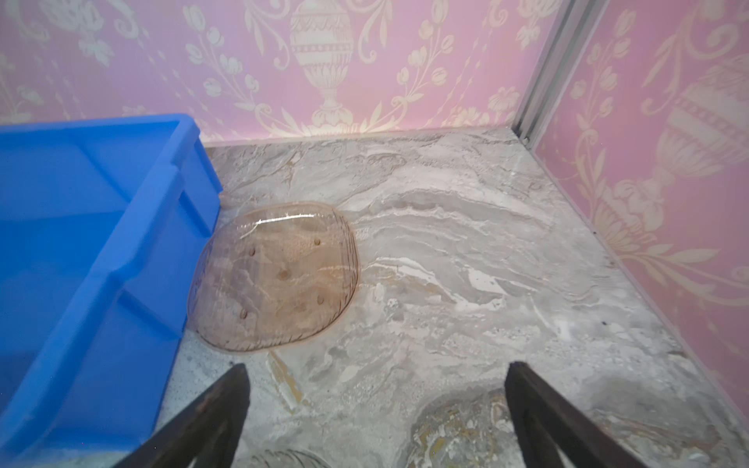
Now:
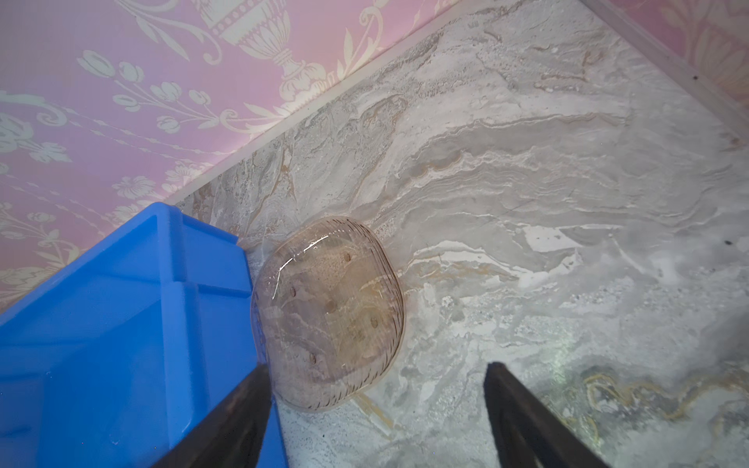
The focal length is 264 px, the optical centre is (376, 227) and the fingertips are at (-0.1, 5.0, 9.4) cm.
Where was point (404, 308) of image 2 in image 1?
[352, 296]
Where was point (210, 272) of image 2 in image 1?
[192, 193]
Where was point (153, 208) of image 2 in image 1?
[180, 115]
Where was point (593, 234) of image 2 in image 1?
[517, 289]
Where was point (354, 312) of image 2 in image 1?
[304, 286]
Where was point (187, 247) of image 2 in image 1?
[188, 159]
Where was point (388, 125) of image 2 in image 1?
[387, 169]
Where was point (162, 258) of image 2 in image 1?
[165, 152]
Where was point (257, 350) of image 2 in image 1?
[191, 286]
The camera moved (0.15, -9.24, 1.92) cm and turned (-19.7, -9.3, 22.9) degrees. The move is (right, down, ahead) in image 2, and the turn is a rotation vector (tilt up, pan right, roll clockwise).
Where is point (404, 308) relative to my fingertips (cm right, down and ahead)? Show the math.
Same point in image 1: (352, 296)
Lens distortion: small
Without the rotation = (352, 296) rotated by (19.7, 9.3, -22.9) degrees = (405, 201)
Disparity in y = 201 - 308 = -107 px
Pixels from centre = 201 - 227 = -26 px
Depth = (focal length * move down - pixels from centre * move ahead) / disparity = (264 * (-9.24) - (-26) * 1.92) / (-107) = (-2439.36 - (-49.92)) / (-107) = -2389.44 / (-107) = 22.3 cm
Right of the camera: about 2.4 cm
Down from the camera: about 6.4 cm
From the fingertips = (right, down, depth) - fingertips = (2.4, 6.4, 22.3) - (-0.1, 5.0, 9.4) = (2.5, 1.4, 12.9) cm
Would closing now pinch that exact spot? no
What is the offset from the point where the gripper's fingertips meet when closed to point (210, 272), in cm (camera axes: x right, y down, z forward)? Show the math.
Same point in image 1: (192, 193)
Lens distortion: small
Without the rotation = (192, 193) rotated by (19.7, 9.3, -22.9) degrees = (225, 170)
Disparity in y = 170 - 272 = -102 px
Pixels from centre = 170 - 227 = -57 px
Depth = (focal length * move down - pixels from centre * move ahead) / disparity = (264 * (-9.24) - (-57) * 1.92) / (-102) = (-2439.36 - (-109.44)) / (-102) = -2329.92 / (-102) = 22.8 cm
Right of the camera: about -14.4 cm
Down from the camera: about 3.6 cm
From the fingertips = (right, down, depth) - fingertips = (-14.4, 3.6, 22.8) - (-0.1, 5.0, 9.4) = (-14.3, -1.4, 13.4) cm
Would closing now pinch that exact spot? no
